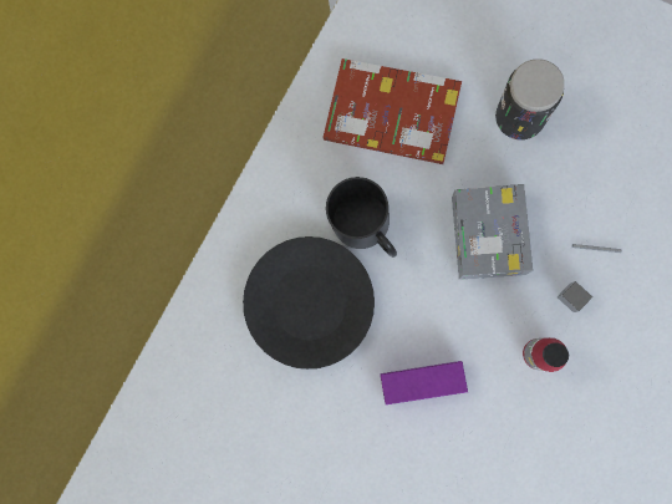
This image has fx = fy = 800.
Input: The plate at 309,303 — depth (inches)? Round it.
Output: About 46 in.
Input: Distance of the block at 423,382 from camera < 80 in?
Output: Yep.
Input: how about the mug at 360,214, is it farther than 80 in from the camera
Output: Nope.
Input: Report the point-to-point distance between the spot at 200,223 and the box at 492,232. (in inches) Round it.
Output: About 35 in.
Input: How far into the scene is the spot at 416,200, counting from the camera (inches)? Round it.
Output: About 47 in.
Input: Along the viewing direction, how far away is the spot at 200,223 (inches)? Round it.
Output: About 72 in.
Input: How far away from the viewer does the box at 492,232 sit (inches)? Round it.
Output: About 44 in.
Input: Give me the range from the camera to the spot at 449,86. (in inches) Round it.
Output: About 47 in.
